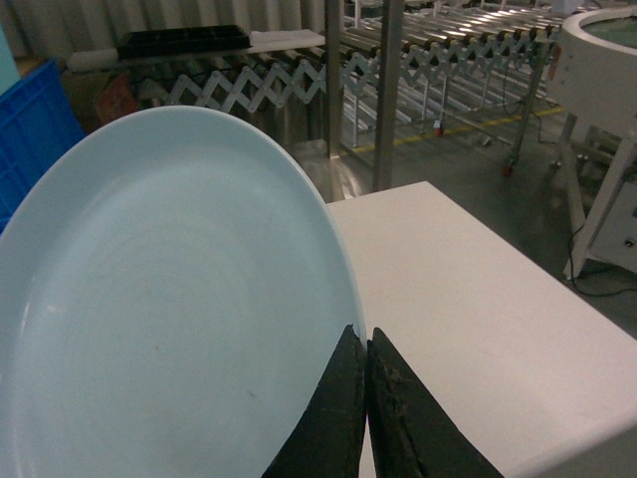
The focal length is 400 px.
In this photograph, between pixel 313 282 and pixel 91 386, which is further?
pixel 91 386

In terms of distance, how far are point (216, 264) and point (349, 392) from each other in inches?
3.13

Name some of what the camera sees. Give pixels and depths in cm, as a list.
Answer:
- blue tray [38,134]: 63.8 cm

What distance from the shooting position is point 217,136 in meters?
0.14

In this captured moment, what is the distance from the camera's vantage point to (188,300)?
0.14m

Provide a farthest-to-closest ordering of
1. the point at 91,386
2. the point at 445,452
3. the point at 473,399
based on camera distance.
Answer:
1. the point at 473,399
2. the point at 91,386
3. the point at 445,452

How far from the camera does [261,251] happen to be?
131 millimetres

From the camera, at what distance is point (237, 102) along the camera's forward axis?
154.1 centimetres

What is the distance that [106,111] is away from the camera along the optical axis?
0.95 m

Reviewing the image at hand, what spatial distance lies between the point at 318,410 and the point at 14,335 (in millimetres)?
154

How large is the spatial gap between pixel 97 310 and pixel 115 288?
0.47 inches

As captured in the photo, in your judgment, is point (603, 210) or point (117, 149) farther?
point (603, 210)

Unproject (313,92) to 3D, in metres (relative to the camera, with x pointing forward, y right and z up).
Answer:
(1.560, -0.043, 0.610)

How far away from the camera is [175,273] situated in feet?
0.48

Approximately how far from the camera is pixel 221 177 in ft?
0.47

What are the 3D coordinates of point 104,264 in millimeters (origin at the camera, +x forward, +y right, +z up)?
(158, -87, -7)

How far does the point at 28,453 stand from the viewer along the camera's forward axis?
144 millimetres
